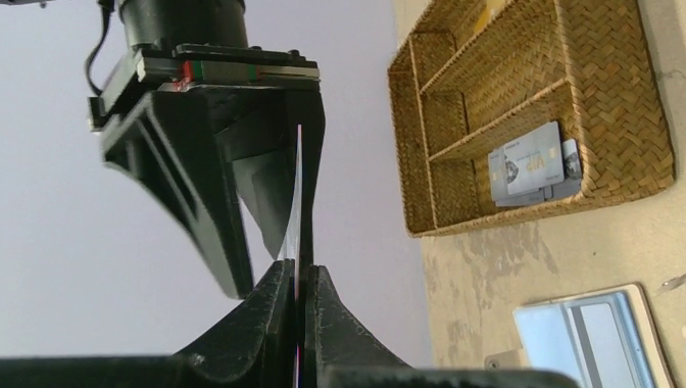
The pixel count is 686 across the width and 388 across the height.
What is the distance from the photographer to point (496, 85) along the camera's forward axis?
48.3cm

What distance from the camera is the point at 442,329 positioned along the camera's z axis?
0.680 metres

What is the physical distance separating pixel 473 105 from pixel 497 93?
55 mm

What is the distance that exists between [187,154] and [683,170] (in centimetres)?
30.6

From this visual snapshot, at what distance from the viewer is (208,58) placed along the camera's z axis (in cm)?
17.3

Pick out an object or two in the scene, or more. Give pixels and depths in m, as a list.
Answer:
- brown wicker tray [623,73]: 0.296 m
- tan card holder [596,358]: 0.361 m

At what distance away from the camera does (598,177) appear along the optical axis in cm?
28.5

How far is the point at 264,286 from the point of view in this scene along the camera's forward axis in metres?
0.112

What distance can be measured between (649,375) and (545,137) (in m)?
0.202

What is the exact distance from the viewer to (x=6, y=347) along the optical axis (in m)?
0.609

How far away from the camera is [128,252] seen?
2.145 ft

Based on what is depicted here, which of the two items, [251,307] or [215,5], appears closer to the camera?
[251,307]

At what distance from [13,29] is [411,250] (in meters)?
0.720

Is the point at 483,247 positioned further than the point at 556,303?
Yes

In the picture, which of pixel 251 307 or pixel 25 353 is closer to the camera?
pixel 251 307

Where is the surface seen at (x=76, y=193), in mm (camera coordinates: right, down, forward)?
(-404, -1, 646)

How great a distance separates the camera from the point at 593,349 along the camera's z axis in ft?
1.194

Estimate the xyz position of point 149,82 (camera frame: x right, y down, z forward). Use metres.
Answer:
(-0.075, -0.044, 0.168)
